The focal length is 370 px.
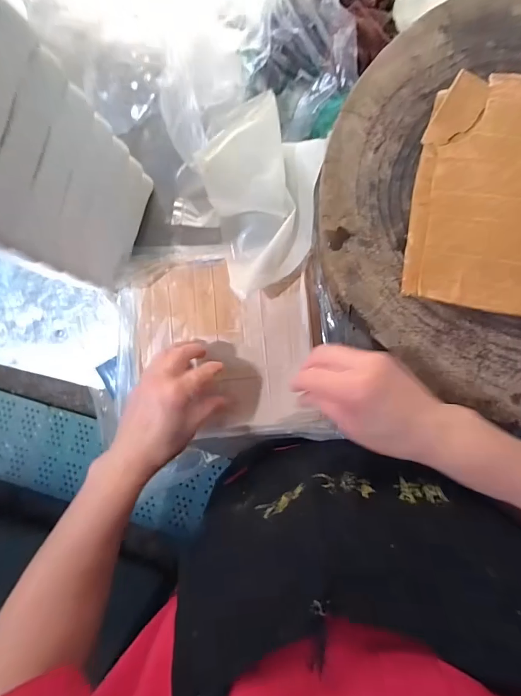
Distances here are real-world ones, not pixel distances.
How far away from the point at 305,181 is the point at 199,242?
0.157m

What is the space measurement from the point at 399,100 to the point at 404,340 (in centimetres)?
22.5

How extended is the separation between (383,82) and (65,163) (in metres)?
0.297

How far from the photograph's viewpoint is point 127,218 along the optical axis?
430mm

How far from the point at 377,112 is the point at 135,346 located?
13.94 inches

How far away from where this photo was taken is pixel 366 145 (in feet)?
1.128

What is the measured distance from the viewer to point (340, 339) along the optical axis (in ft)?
1.450

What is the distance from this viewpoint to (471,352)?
0.322 metres

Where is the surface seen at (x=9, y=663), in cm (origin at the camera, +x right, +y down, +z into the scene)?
(-17.5, 21.9, 25.4)

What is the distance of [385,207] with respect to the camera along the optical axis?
340mm

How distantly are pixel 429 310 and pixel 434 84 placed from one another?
0.687 ft

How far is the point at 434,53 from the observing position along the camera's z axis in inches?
13.27

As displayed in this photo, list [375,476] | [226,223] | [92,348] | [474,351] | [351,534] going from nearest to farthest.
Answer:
[351,534], [375,476], [474,351], [226,223], [92,348]

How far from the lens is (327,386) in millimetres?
293

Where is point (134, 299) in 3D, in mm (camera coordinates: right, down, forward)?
(-152, -59, 444)

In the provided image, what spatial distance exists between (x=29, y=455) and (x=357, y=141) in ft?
4.529

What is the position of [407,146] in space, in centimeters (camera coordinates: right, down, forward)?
(13.7, -18.8, 34.2)

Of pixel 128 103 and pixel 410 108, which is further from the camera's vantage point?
pixel 128 103

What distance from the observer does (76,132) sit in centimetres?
31.7

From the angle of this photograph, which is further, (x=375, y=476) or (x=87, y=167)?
(x=87, y=167)

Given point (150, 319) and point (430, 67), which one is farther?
point (150, 319)

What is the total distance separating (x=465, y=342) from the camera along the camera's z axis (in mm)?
324

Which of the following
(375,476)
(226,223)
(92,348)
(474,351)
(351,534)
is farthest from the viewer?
(92,348)
